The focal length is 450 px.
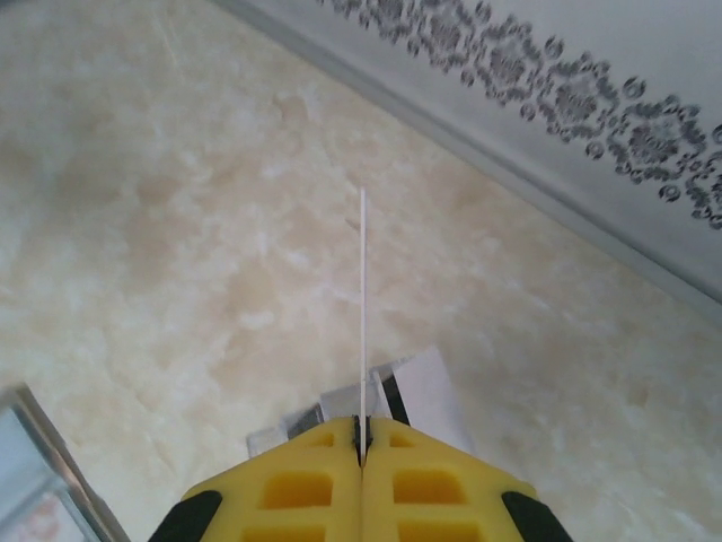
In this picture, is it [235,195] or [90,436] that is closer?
[90,436]

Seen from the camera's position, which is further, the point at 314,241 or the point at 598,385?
the point at 314,241

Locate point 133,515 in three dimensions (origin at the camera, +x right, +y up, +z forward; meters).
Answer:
(-0.136, -0.144, 0.263)

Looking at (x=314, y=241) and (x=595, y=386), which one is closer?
(x=595, y=386)

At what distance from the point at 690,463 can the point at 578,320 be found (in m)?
0.106

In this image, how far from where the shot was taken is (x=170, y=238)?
0.353 meters

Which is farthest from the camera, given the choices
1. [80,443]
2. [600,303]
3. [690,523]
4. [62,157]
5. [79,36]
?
[79,36]

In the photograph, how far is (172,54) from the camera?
1.506 feet

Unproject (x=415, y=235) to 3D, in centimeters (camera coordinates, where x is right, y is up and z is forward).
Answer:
(4.3, 3.2, 34.9)

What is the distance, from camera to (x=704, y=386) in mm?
290

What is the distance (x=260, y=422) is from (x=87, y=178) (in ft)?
0.881

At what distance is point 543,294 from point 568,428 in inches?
3.71

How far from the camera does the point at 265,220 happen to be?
359mm

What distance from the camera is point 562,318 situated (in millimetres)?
314

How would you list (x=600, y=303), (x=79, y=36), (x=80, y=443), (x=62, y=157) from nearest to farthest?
(x=80, y=443)
(x=600, y=303)
(x=62, y=157)
(x=79, y=36)

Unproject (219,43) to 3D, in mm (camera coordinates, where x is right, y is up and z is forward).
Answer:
(-150, 245, 465)

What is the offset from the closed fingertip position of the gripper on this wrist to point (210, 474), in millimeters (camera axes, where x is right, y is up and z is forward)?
(-94, -88, 179)

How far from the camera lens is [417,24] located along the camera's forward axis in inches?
14.39

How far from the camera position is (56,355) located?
12.22 inches

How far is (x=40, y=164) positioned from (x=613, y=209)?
489mm

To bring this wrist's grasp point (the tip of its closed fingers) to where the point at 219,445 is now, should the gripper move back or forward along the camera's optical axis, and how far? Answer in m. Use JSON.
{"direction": "forward", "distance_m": 0.187}

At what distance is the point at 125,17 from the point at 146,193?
260 mm

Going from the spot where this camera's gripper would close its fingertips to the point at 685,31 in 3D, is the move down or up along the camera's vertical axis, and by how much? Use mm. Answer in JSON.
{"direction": "up", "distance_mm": 169}

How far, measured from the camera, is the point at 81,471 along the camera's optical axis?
0.275m

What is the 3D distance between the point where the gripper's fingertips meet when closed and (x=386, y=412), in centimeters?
12.2

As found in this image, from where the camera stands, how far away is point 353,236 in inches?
13.79

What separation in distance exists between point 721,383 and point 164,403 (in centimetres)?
37.0
